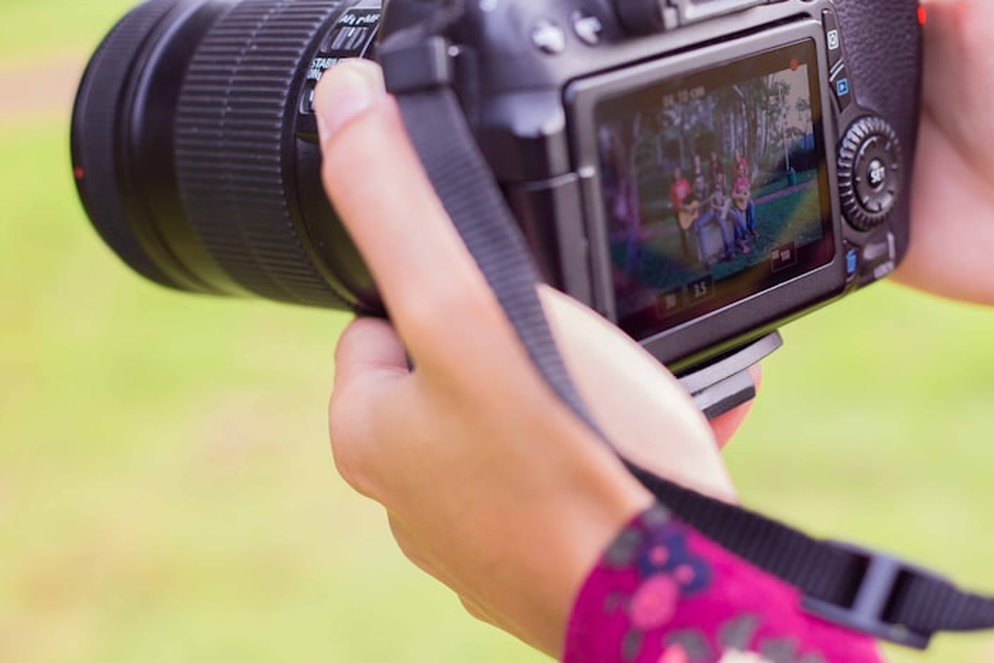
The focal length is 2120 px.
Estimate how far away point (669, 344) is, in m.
0.43
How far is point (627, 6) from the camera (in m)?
0.42
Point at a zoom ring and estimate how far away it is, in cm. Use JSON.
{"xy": [255, 137], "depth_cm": 47.1}
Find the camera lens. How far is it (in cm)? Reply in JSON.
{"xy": [219, 137], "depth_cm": 47.9}
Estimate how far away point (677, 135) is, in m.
0.43
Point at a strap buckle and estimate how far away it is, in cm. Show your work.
Pixel: (871, 598)
Endpoints: (830, 543), (926, 643)
Apparent size = sqrt((926 - 830)^2 + (643 - 543)^2) = 139 px
True size ≈ 2.4 cm
Distance = focal length * true size / apparent size = 2120 * 2.4 / 139 = 36.6 cm
